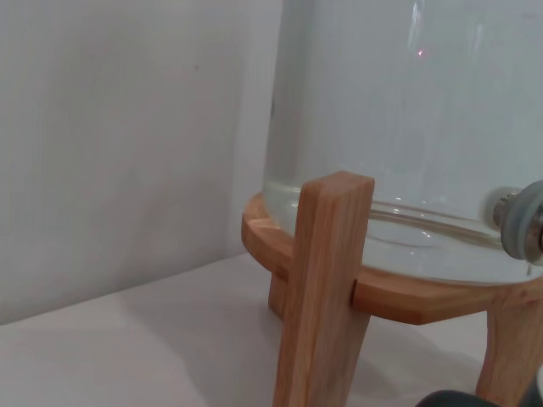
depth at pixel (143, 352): 0.318 m
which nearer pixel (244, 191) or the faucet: the faucet
